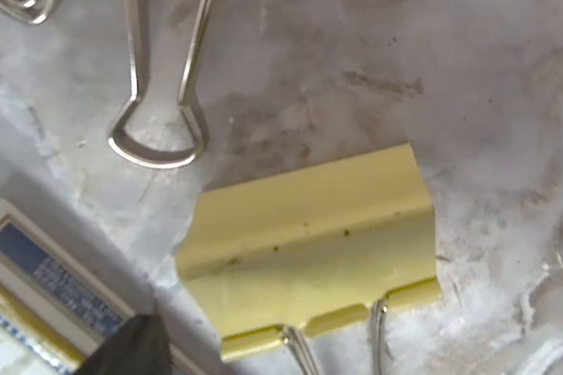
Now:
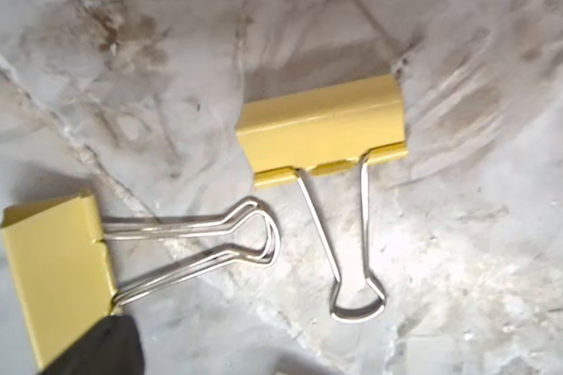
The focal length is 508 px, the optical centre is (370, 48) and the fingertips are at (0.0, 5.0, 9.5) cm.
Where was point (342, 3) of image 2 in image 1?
out of view
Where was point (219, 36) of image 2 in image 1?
out of view
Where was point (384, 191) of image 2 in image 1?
out of view
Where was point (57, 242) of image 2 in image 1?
out of view
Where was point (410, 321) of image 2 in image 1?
[228, 196]
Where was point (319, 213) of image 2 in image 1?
out of view
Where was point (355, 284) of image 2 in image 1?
[164, 110]
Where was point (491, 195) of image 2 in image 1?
[407, 57]
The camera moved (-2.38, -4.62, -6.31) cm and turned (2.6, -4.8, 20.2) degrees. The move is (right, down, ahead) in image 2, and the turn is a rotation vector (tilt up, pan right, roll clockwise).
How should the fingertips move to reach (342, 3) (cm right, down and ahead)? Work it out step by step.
In image 1: out of view, so can't triangulate
Depth by eye ≈ 16.6 cm
Right of the camera = (x − centre x) × depth ÷ focal length = (342 − 370) × 16.6 ÷ 508 = -0.9 cm
Down from the camera = (y − centre y) × depth ÷ focal length = (3 − 48) × 16.6 ÷ 508 = -1.5 cm
From the fingertips = (right, down, depth) − fingertips = (-0.9, -1.5, 16.6) − (0.0, 5.0, 9.5) = (-0.9, -6.5, 7.1) cm
Would closing now pinch that exact spot? no
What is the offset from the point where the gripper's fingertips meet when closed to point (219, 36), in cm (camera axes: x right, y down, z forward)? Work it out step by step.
In image 1: out of view, so can't triangulate
Depth by eye ≈ 16.4 cm
Right of the camera = (x − centre x) × depth ÷ focal length = (219 − 370) × 16.4 ÷ 508 = -4.9 cm
Down from the camera = (y − centre y) × depth ÷ focal length = (36 − 48) × 16.4 ÷ 508 = -0.4 cm
From the fingertips = (right, down, depth) − fingertips = (-4.9, -0.4, 16.4) − (0.0, 5.0, 9.5) = (-4.9, -5.4, 6.9) cm
Would closing now pinch that exact spot? no
